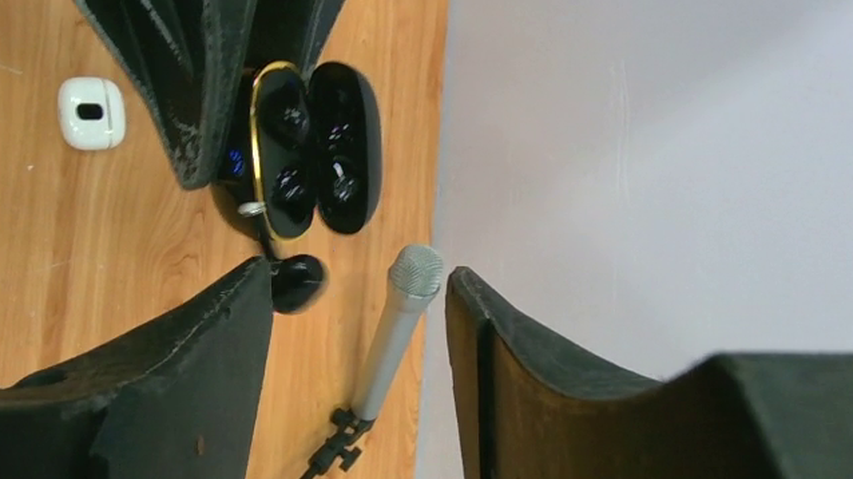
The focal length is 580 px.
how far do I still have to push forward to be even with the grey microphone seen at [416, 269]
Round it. The grey microphone seen at [416, 269]: 20 centimetres.
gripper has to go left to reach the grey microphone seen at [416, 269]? no
